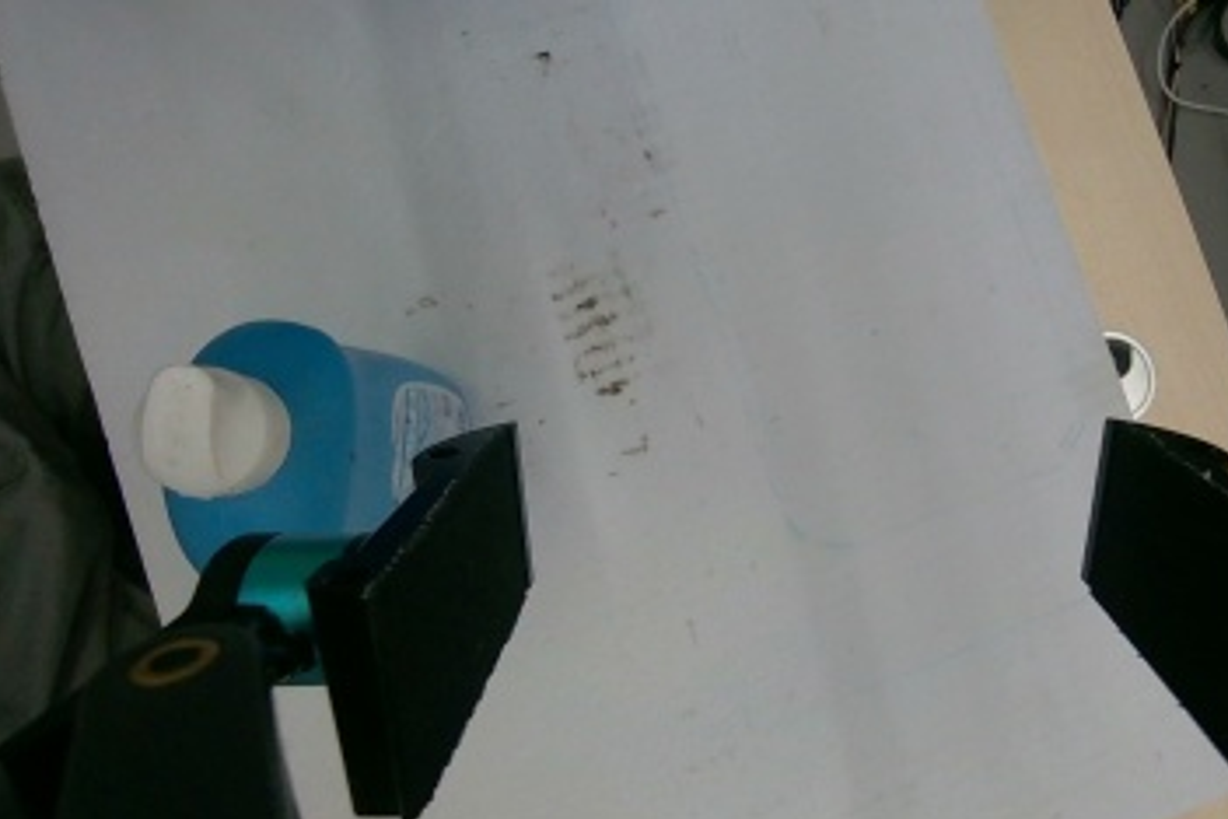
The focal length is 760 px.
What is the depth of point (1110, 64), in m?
0.456
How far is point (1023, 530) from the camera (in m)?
0.412
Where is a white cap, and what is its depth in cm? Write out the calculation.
Position in the image: (215, 418)
Edges: (215, 369), (215, 495)
Apparent size = 495 - 369 = 126 px
True size ≈ 3.2 cm
Depth = focal length * true size / apparent size = 760 * 3.2 / 126 = 19.3 cm
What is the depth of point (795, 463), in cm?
40.0
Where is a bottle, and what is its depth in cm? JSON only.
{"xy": [288, 425], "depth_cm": 20.7}
